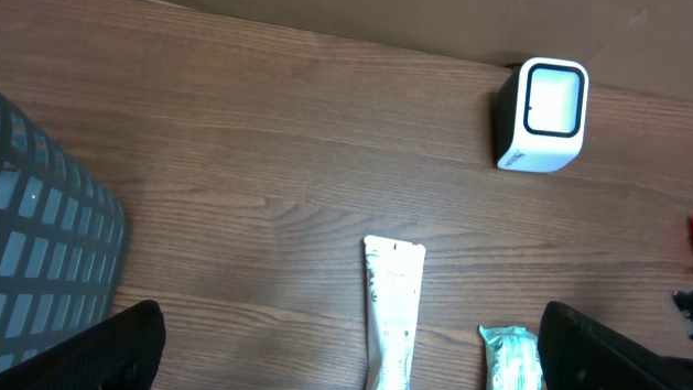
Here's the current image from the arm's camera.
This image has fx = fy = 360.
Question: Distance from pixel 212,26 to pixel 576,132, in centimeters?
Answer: The distance is about 49.9 cm.

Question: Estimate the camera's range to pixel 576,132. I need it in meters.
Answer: 0.430 m.

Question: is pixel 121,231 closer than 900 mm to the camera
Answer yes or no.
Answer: yes

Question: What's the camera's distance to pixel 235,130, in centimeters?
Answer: I'd estimate 45.7 cm.

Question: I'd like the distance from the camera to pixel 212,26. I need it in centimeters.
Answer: I'd say 49.9 cm.

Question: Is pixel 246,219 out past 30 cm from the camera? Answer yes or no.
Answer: yes

